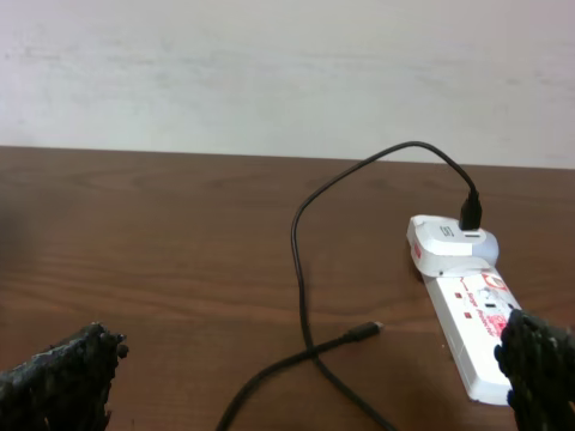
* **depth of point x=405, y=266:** 37.9 centimetres
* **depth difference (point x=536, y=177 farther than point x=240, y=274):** 18.8 centimetres
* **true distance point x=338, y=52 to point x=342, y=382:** 43.5 centimetres
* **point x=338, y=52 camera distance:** 53.4 centimetres
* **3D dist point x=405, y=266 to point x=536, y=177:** 32.2 centimetres
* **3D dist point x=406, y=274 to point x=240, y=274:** 15.8 centimetres
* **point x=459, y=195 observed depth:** 50.5 centimetres
